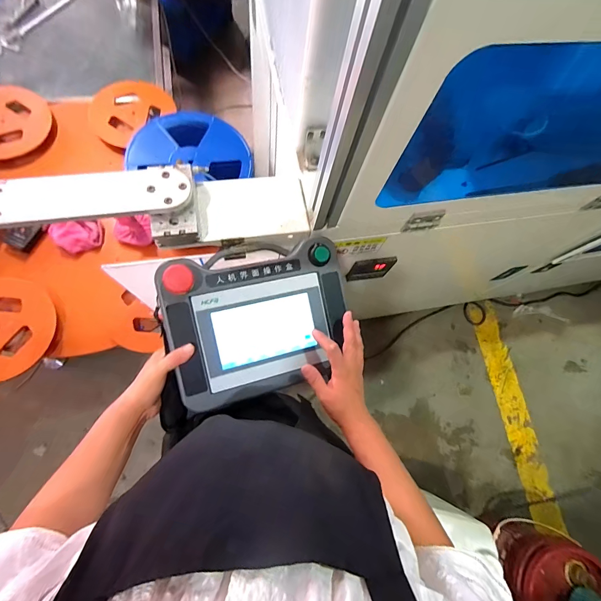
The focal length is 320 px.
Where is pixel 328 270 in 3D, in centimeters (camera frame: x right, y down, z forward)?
(4.7, -5.0, 53.4)

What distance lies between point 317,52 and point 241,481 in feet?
1.619

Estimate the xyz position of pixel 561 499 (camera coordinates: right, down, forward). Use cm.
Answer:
(107.7, 82.4, 133.1)

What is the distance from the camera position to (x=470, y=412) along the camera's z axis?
1361 mm

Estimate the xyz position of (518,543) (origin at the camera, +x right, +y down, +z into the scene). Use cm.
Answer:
(69.7, 78.0, 103.2)

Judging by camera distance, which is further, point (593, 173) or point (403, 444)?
point (403, 444)

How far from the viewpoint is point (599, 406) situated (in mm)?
1386

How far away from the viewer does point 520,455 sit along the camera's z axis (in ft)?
4.373

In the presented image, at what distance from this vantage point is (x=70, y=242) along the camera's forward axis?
921mm

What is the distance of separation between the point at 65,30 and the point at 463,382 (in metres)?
2.075

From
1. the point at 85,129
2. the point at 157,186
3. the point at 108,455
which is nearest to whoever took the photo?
the point at 108,455

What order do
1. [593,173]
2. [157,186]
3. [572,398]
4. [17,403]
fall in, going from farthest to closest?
[572,398] → [17,403] → [593,173] → [157,186]

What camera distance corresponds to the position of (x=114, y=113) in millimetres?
1039

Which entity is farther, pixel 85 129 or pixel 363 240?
pixel 85 129

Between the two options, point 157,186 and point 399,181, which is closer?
point 157,186

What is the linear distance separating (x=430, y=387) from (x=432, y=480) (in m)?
0.369

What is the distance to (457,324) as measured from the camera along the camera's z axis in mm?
1493

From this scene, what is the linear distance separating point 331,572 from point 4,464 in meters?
1.539

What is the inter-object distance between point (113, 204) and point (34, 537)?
377mm

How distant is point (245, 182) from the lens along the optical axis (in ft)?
1.823

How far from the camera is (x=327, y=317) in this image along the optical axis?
1.755 ft

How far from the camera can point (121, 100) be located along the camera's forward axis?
1046 millimetres

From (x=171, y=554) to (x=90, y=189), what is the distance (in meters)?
0.443
